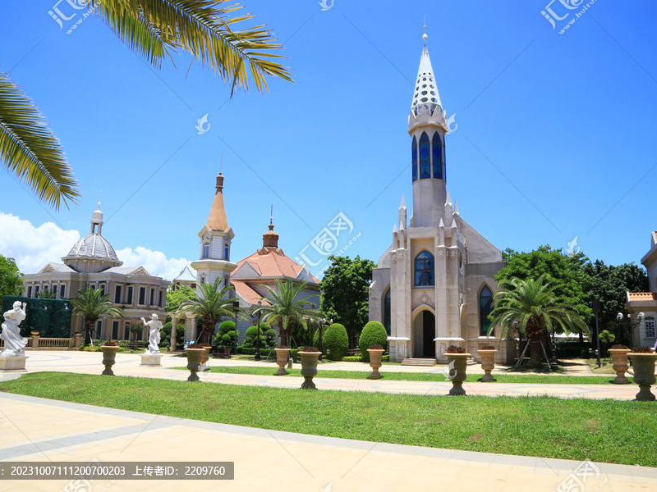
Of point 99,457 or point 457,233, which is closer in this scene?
point 99,457

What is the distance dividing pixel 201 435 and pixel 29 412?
15.0ft

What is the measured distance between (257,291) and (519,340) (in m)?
30.8

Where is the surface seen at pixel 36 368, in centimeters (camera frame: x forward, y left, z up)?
(2159, 1294, -545)

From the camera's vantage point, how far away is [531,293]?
77.3 ft

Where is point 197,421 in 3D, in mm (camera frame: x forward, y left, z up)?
(9753, 2621, -3511)

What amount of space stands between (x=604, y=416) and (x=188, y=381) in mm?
12217

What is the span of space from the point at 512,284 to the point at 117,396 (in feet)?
68.0

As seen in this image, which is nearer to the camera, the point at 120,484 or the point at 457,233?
the point at 120,484

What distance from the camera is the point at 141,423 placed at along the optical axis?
9298 mm

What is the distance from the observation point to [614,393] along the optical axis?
14021mm

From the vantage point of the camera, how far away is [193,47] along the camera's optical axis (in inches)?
246

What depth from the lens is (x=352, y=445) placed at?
302 inches

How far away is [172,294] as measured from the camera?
69.5 m

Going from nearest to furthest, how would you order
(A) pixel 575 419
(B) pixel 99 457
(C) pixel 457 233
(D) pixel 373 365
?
1. (B) pixel 99 457
2. (A) pixel 575 419
3. (D) pixel 373 365
4. (C) pixel 457 233

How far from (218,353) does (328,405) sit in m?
29.7

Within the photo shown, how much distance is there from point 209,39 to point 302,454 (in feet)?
19.3

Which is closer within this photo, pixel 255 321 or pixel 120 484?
pixel 120 484

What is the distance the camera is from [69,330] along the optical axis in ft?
157

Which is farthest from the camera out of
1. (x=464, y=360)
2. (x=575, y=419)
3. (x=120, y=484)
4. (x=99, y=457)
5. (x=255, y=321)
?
(x=255, y=321)

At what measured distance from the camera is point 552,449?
23.9 ft

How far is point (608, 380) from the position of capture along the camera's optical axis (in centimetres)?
1788

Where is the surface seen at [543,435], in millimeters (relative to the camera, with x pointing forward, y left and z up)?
(7919, -3485, -3074)
